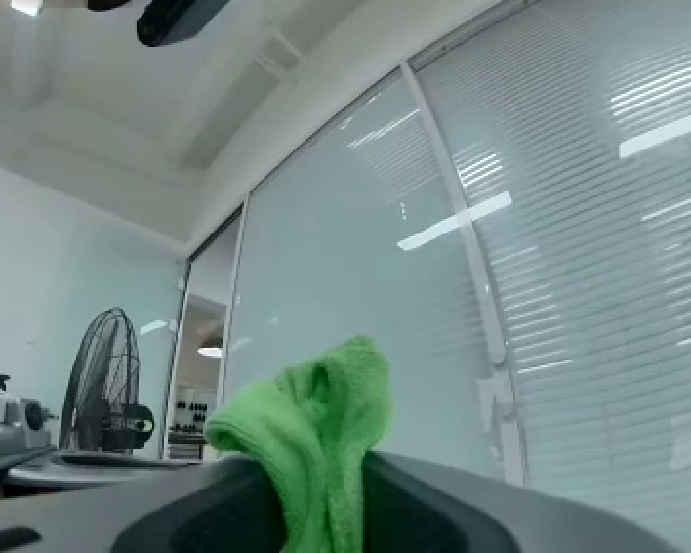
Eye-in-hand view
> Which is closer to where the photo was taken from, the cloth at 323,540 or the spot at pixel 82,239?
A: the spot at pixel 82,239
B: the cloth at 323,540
B: the cloth at 323,540
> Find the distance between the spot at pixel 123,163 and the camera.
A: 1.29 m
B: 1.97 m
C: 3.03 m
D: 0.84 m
B: 1.97 m
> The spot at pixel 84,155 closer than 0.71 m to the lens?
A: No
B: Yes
A: No
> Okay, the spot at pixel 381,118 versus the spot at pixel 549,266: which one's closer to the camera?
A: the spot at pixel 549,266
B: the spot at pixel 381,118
A: the spot at pixel 549,266
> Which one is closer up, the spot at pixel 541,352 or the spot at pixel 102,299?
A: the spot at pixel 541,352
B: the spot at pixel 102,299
A: the spot at pixel 541,352
